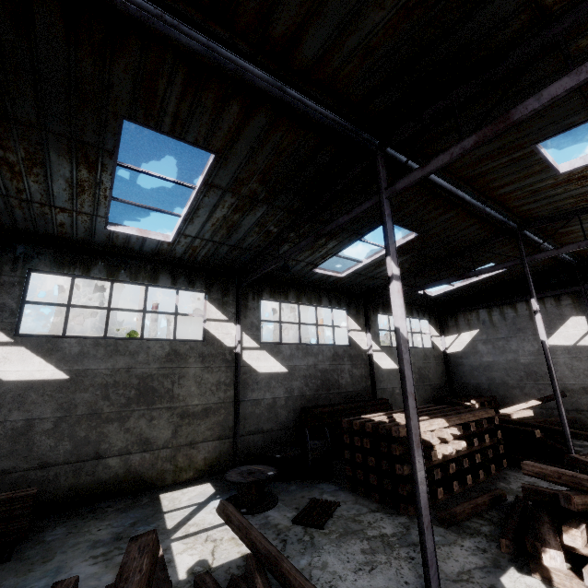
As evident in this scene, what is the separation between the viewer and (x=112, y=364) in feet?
31.9

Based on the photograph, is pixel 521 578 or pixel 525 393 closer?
pixel 521 578

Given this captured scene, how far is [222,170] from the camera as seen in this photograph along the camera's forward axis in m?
7.36

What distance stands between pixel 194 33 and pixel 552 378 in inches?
529

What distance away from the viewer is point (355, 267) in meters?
13.9

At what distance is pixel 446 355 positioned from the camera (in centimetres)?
2073

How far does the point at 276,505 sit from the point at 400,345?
237 inches

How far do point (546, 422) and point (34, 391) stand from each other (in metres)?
18.5

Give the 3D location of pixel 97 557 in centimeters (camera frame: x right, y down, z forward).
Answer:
(-406, 543, 608)

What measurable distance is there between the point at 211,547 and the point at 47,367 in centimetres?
693

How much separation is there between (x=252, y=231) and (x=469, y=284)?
1419 cm

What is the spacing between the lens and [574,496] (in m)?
4.75

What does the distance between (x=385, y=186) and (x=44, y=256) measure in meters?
10.4

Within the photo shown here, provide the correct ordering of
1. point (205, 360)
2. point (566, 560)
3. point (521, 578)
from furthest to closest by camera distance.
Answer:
1. point (205, 360)
2. point (566, 560)
3. point (521, 578)

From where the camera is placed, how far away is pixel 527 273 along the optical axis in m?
10.8

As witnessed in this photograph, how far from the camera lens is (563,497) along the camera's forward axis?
16.1 feet

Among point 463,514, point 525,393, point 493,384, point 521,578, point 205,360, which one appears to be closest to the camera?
point 521,578

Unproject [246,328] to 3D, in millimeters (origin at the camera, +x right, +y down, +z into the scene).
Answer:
(-2049, 1503, 12766)

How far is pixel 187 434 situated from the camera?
34.5 feet

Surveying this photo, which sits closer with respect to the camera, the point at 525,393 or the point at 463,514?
the point at 463,514

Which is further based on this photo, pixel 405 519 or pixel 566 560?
pixel 405 519

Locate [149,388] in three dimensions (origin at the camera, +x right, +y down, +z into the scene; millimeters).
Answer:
(-4975, 3266, 10180)

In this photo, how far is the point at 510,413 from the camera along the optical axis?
1381 centimetres
